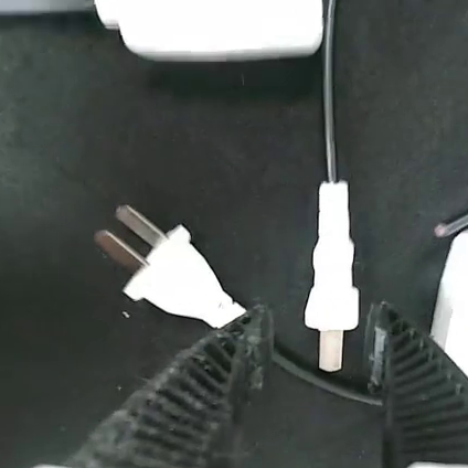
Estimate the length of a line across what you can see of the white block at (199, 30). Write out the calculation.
True span ≈ 4.9 cm
Edge pixels: (119, 30), (322, 30)
Span in pixels = 322 - 119 = 203 px
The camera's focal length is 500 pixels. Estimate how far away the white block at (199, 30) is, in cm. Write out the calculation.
Depth = focal length × true span / span in pixels = 500 × 4.9 / 203 = 12.1 cm
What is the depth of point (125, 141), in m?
0.144
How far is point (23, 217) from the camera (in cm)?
15.0
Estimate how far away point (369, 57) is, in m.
0.139
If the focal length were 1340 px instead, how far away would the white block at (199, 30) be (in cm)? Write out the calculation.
Depth = focal length × true span / span in pixels = 1340 × 4.9 / 203 = 32.3 cm
